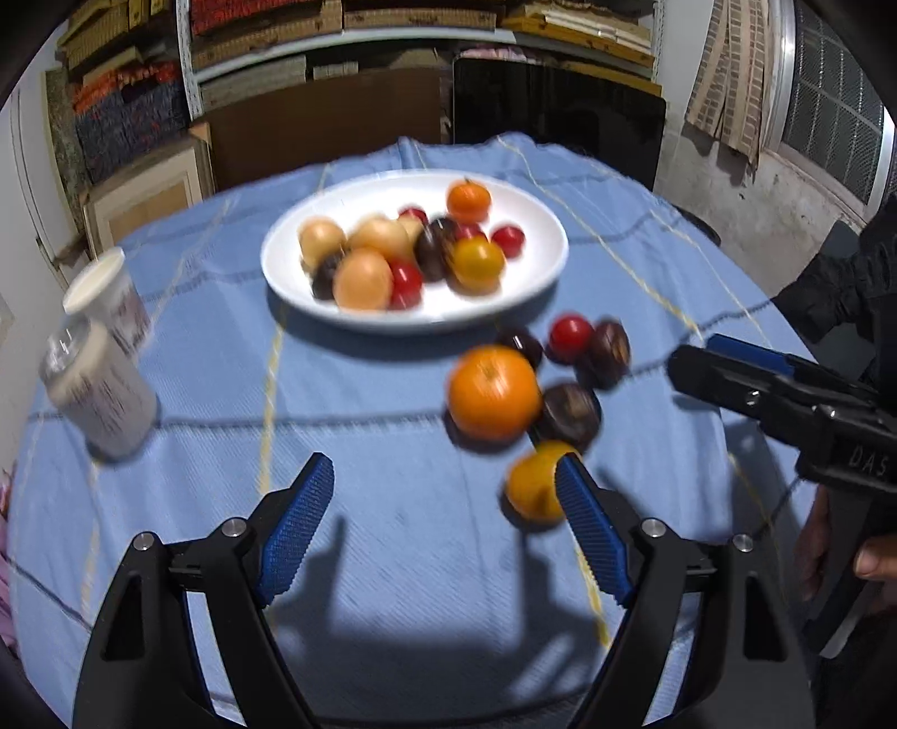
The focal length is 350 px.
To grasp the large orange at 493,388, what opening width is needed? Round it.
2 inches
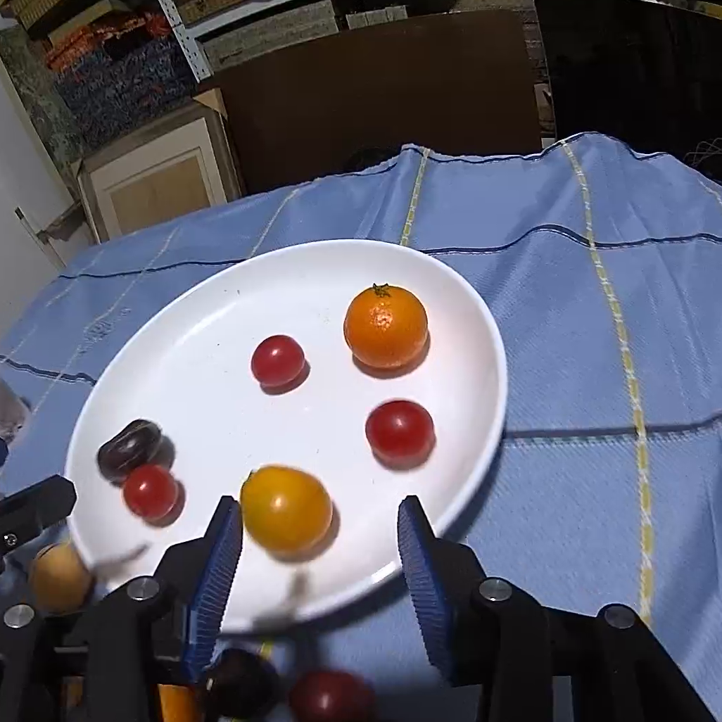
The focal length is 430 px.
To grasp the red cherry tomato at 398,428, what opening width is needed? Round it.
1 inch
